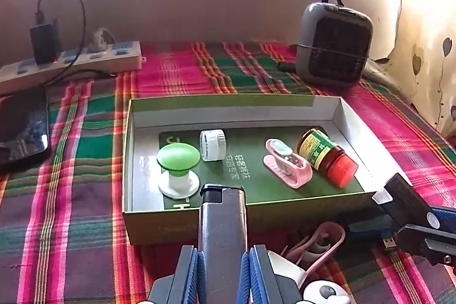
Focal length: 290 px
If the power strip were shoved straight toward the green-topped knob, which way would it slide in the camera's view, right or left?
right
If this photo were flipped horizontally, which side would the power strip be on, left or right?
right
If the red-capped bottle at pixel column 328, row 156 were slid straight toward the phone, would it move right or left across the image?
left
Measured horizontally, which side edge of the photo is a longer distance from the phone: left or right?
right
Tap the green-topped knob on its left side, camera view. Does the green-topped knob end up closer or farther, relative to the pink clip?
closer
If the power strip were moved to exactly where the pink clip is, would it look bigger in the photo?
yes
